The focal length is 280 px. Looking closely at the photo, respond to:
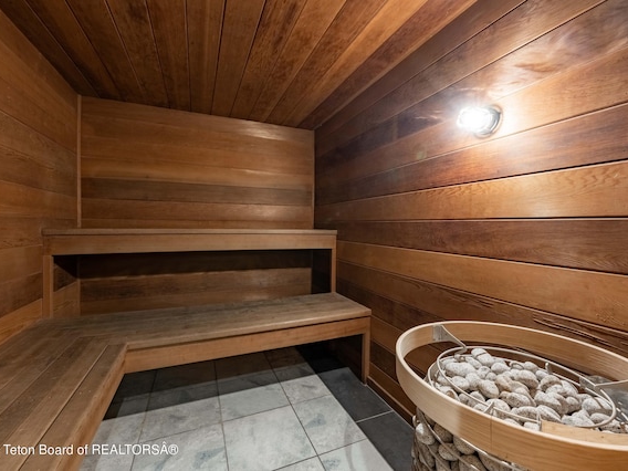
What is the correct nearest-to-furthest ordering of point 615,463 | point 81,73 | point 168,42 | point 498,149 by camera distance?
point 615,463 → point 498,149 → point 168,42 → point 81,73

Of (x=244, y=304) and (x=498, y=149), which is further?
(x=244, y=304)

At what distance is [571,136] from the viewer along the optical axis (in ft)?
2.81

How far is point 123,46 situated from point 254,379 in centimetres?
212

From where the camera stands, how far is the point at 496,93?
1.07m

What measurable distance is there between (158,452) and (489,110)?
2.10 meters

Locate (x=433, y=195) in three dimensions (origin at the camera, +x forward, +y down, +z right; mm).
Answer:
(1331, -194, 577)

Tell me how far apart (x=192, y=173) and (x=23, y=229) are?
3.50 feet

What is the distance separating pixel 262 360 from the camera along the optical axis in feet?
7.23

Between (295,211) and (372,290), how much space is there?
3.48 ft

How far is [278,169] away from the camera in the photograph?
2.42 m

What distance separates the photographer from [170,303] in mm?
2112

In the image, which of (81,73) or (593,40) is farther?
(81,73)

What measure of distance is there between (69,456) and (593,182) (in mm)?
1642

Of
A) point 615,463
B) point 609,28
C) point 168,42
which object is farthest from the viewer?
point 168,42

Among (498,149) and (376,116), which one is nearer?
(498,149)

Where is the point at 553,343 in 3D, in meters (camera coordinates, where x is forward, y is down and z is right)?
(0.83, 0.32, 0.72)

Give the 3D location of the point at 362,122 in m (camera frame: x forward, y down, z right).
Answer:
(1.87, -0.77, 0.32)

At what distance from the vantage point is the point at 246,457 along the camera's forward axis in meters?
1.29

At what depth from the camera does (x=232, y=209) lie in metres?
2.29

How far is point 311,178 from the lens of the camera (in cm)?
256

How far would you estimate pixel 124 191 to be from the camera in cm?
199

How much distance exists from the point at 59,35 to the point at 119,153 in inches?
31.3
